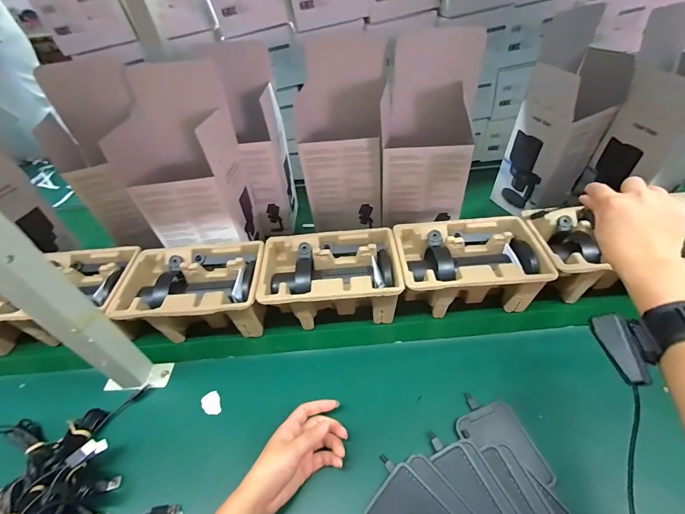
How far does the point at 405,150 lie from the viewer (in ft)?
1.791

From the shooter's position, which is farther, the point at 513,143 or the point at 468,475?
the point at 513,143

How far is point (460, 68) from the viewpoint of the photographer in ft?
1.769

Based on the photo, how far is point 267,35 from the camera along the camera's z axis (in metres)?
0.660

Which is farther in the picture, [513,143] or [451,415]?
[513,143]

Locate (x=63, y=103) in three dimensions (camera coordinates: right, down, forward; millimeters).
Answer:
(-517, -285, 579)

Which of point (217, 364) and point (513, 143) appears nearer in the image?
point (217, 364)

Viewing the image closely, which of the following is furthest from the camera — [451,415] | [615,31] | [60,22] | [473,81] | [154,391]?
[615,31]

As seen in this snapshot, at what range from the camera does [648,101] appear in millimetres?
540

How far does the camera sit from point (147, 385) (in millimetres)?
496

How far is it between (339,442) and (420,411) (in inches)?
4.85

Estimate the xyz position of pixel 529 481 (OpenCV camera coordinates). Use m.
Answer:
(0.210, 0.253, 0.365)

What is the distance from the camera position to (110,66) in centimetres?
62.1

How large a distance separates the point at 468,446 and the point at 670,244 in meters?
0.306

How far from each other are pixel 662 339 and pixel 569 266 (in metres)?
0.202

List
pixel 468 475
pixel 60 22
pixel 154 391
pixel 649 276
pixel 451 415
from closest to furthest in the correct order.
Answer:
pixel 649 276 < pixel 468 475 < pixel 451 415 < pixel 154 391 < pixel 60 22

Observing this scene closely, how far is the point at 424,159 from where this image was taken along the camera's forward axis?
1.811 feet

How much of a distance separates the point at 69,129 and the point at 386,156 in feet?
1.991

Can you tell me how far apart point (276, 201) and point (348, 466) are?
1.619 ft

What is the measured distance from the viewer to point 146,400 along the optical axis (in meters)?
0.484

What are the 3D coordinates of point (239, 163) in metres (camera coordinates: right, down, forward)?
(-0.189, -0.171, 0.579)

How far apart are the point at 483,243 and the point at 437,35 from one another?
0.358m

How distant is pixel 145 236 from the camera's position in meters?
0.672
